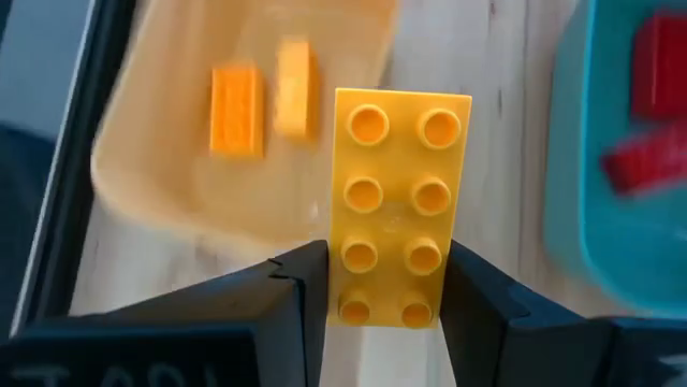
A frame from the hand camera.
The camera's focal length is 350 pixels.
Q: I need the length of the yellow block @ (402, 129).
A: approx. 0.060 meters
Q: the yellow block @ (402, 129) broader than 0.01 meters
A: yes
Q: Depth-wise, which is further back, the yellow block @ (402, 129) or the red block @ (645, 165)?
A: the red block
